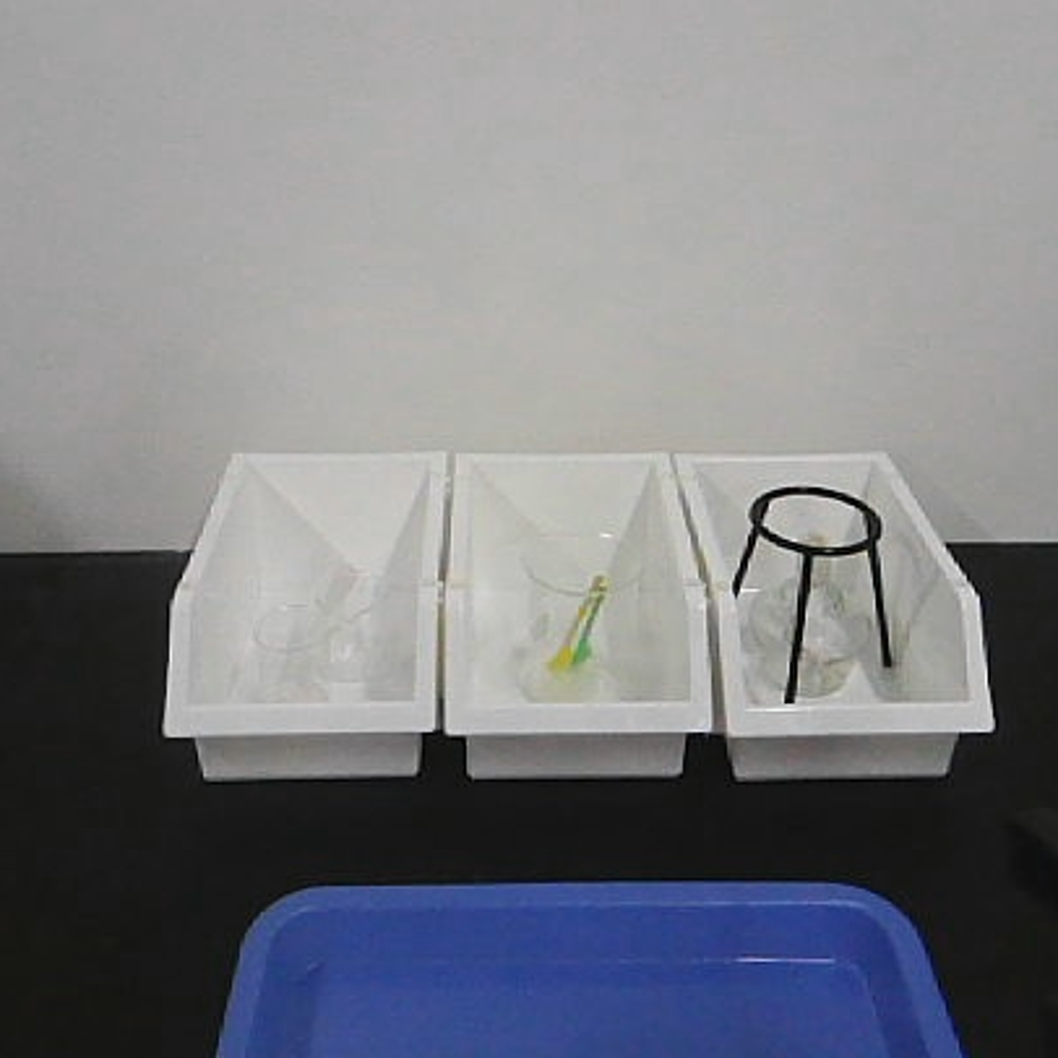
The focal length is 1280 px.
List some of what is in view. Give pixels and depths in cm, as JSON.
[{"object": "glass flask in right bin", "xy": [835, 655], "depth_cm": 85.3}, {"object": "beaker in middle bin", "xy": [569, 595], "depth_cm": 93.7}, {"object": "black wire tripod stand", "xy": [788, 491], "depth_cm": 91.4}, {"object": "glassware in left bin", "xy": [300, 650], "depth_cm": 85.7}]
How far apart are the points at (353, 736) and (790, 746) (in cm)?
25.6
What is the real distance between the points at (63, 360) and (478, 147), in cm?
34.6
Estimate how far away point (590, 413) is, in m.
0.972
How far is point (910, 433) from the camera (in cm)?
98.6
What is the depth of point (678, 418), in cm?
97.5
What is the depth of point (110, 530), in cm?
100.6
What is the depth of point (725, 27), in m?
0.859
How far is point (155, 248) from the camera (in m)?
0.914
